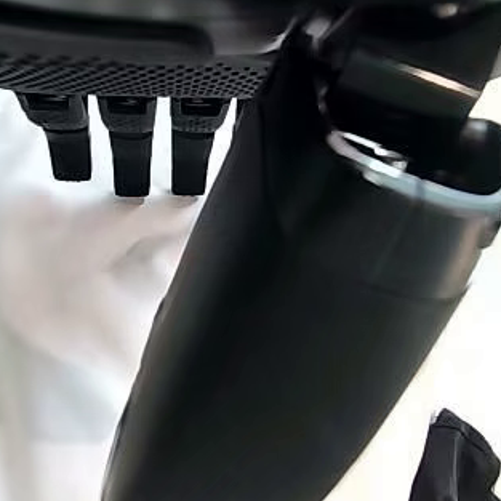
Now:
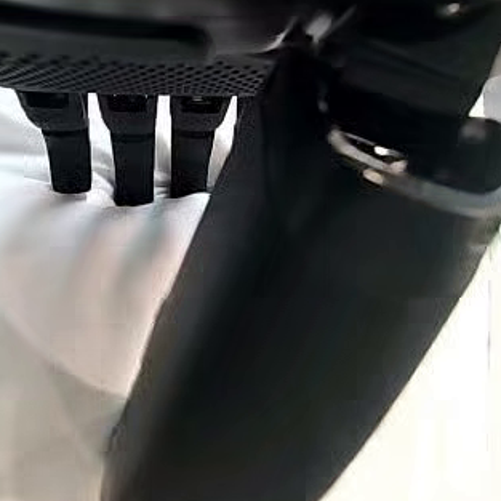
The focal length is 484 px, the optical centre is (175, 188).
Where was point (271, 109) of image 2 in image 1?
on the gripper
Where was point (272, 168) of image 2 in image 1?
on the gripper
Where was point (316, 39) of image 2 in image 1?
on the gripper
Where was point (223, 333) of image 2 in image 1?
on the gripper
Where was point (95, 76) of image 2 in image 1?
on the gripper
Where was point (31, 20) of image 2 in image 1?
on the gripper
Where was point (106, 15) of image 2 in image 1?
on the gripper
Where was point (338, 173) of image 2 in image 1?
on the gripper
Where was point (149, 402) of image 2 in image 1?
on the gripper
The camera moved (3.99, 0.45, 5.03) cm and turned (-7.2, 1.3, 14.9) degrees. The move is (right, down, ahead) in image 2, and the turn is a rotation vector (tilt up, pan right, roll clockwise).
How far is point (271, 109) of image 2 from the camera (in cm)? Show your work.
Same point in image 1: it moves with the camera, so can't triangulate
Estimated depth ≈ 7.6 cm
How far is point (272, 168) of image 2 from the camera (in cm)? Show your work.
Same point in image 1: it moves with the camera, so can't triangulate
Estimated depth ≈ 7.9 cm
